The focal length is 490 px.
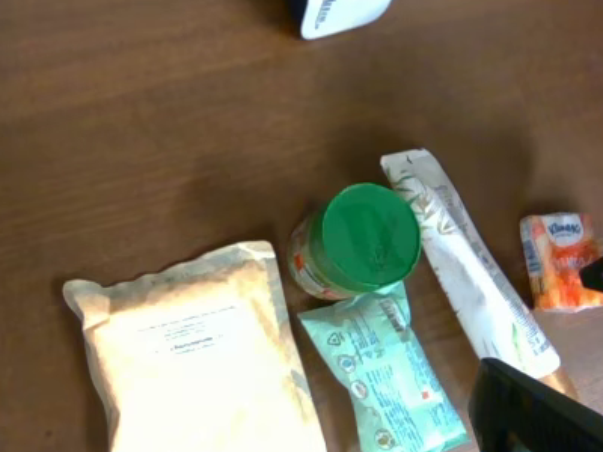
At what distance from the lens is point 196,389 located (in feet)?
1.050

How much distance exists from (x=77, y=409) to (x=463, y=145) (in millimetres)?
378

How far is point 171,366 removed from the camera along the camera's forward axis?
316 millimetres

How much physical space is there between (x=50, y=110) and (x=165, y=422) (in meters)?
0.245

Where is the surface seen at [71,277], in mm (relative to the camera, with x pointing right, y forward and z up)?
(-163, 330, -37)

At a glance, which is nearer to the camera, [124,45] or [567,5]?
[124,45]

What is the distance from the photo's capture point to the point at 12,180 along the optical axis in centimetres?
33.3

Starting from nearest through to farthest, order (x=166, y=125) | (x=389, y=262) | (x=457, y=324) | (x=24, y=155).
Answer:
(x=389, y=262), (x=24, y=155), (x=166, y=125), (x=457, y=324)

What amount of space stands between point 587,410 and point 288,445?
0.943ft

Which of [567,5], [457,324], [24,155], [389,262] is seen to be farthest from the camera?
[567,5]

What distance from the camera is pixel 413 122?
0.446 meters

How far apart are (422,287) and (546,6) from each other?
0.333 metres

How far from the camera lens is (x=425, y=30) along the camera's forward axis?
476mm

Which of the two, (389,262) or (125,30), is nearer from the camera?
(389,262)

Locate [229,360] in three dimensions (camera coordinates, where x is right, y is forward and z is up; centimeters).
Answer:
(-4.9, 33.0, -9.1)

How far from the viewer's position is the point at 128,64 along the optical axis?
38.1cm

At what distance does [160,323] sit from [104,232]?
8.3 cm

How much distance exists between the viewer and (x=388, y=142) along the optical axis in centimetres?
43.3

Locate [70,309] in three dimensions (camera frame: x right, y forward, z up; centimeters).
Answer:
(-16.2, 32.4, -5.9)

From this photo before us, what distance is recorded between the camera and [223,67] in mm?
406

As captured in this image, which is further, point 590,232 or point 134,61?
point 590,232

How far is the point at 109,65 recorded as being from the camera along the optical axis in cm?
37.6

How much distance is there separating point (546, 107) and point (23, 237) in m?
0.473
